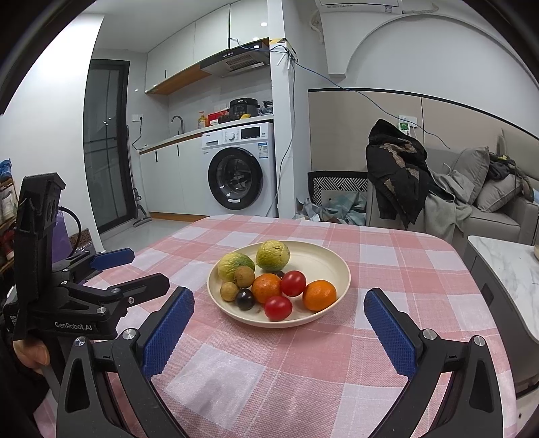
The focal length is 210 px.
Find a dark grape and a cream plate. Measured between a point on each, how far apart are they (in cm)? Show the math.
Dark grape: pixel (245, 299), depth ≈ 24.2 cm
Cream plate: pixel (328, 261), depth ≈ 33.9 cm
Offset in the image plane ≈ 13.0 cm
Depth offset = 33.9 − 24.2 = 9.7 cm
Straight-line distance = √(offset in the image plane² + depth offset²) = √(13.0² + 9.7²) = 16.2 cm
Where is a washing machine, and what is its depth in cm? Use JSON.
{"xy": [241, 168], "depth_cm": 172.0}
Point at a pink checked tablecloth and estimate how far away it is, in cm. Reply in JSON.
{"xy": [387, 256], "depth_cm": 36.1}
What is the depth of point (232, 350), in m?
0.212
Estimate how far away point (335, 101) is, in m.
1.715
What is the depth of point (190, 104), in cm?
230.1
